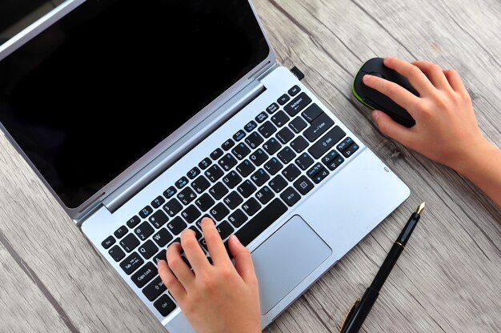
The length of the laptop keyboard is about 0.24 metres.
At its longest, the shift key at <326, 142> measures roughly 0.04 metres.
The estimated length of the laptop hinge is 0.21 metres.
The black mouse at <378, 97> has a depth from the camera of 0.69 metres.
